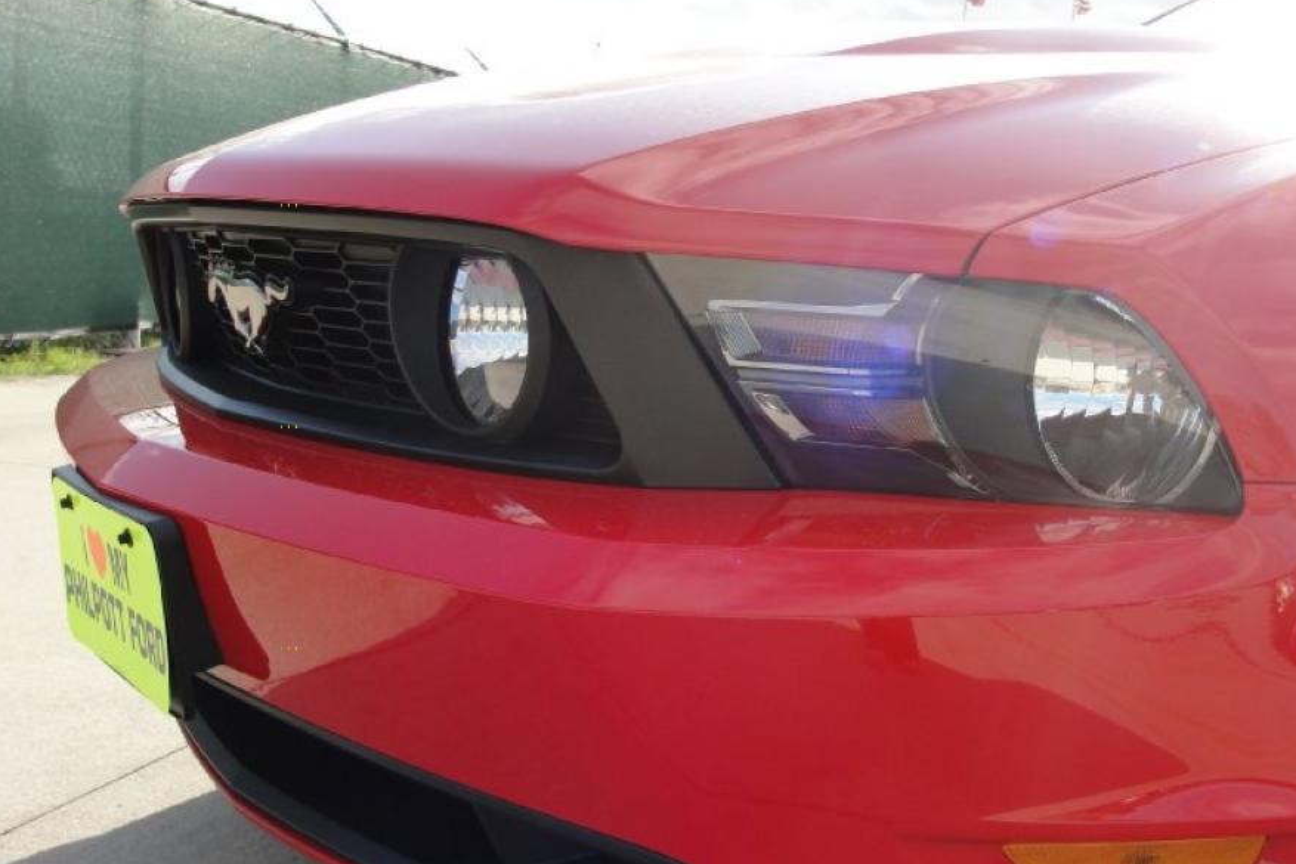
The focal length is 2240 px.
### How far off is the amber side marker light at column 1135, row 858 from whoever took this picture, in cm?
Approx. 137.3 cm

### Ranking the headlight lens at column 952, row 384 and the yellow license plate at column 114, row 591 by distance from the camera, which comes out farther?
The yellow license plate

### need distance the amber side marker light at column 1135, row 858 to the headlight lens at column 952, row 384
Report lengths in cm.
Approx. 31.7 cm

